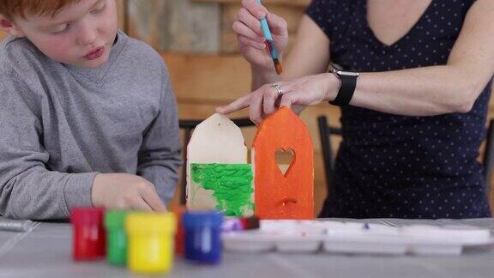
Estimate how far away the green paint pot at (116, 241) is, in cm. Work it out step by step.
Edge pixels: (116, 209), (115, 265)
Real size ≈ 4.3 cm
Size in pixels = √((116 - 115)² + (265 - 209)²) = 56 px
Focal length ≈ 1060 px
Depth = focal length × real size / size in pixels = 1060 × 4.3 / 56 = 81.4 cm
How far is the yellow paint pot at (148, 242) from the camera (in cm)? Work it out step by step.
Edge pixels: (151, 212), (151, 274)
Real size ≈ 4.4 cm
Size in pixels = 274 - 212 = 62 px
Depth = focal length × real size / size in pixels = 1060 × 4.4 / 62 = 75.2 cm
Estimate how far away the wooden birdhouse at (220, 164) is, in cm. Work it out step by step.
Edge pixels: (224, 115), (224, 214)
Real size ≈ 9.7 cm
Size in pixels = 214 - 115 = 99 px
Depth = focal length × real size / size in pixels = 1060 × 9.7 / 99 = 103.9 cm
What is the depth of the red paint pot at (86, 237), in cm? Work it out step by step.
Edge pixels: (87, 207), (89, 260)
Real size ≈ 4.2 cm
Size in pixels = √((89 - 87)² + (260 - 207)²) = 53 px
Depth = focal length × real size / size in pixels = 1060 × 4.2 / 53 = 84.0 cm
